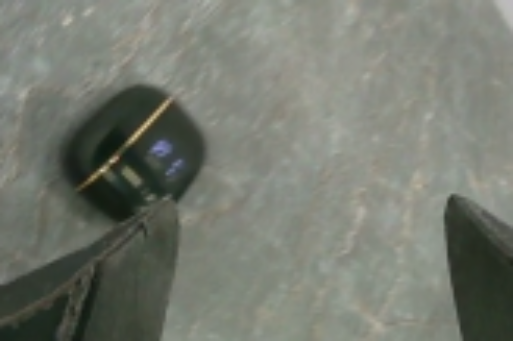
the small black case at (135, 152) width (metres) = 0.050
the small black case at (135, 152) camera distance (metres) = 0.196
